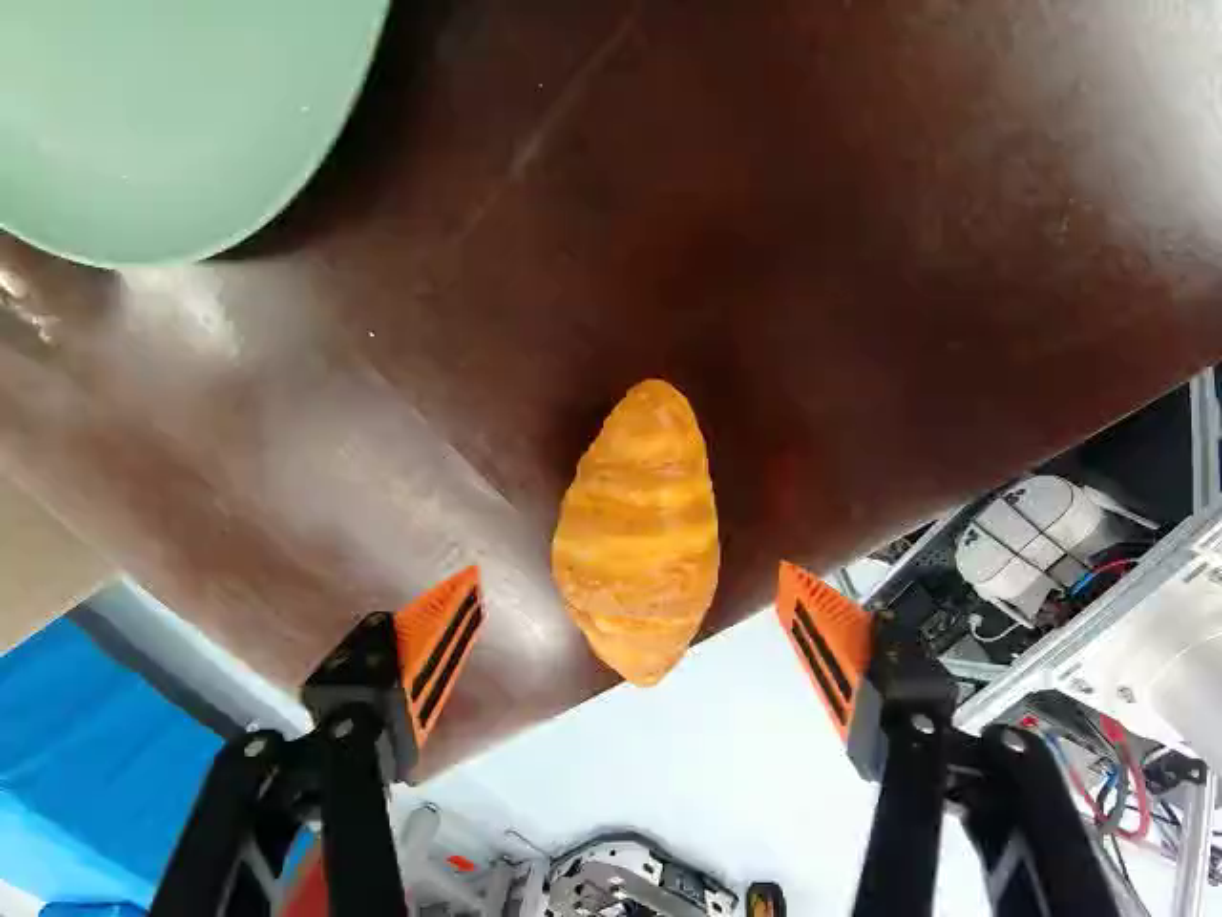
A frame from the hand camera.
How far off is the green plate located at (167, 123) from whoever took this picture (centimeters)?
I'd estimate 15.7cm.
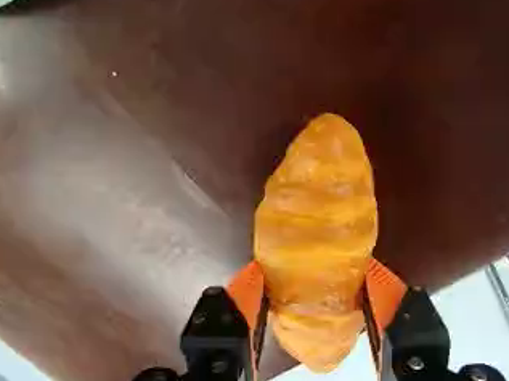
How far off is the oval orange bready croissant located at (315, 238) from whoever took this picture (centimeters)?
I'd estimate 16.3cm.
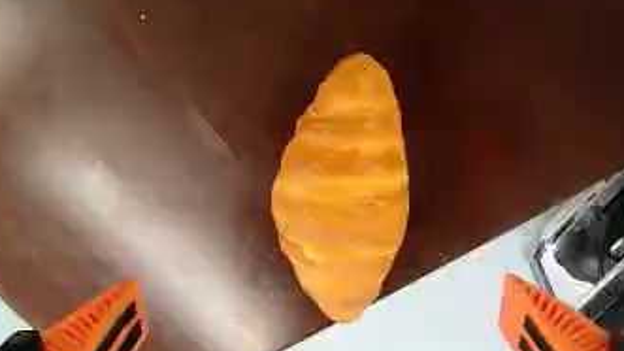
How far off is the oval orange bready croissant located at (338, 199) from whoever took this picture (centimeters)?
I'd estimate 20.4cm.
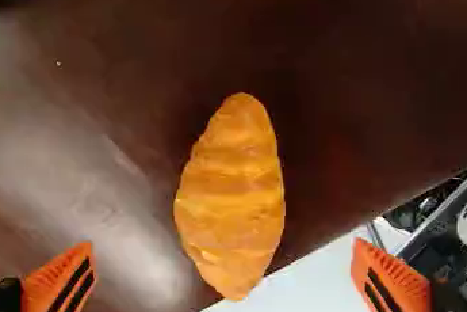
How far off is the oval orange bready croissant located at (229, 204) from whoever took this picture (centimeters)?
I'd estimate 17.8cm.
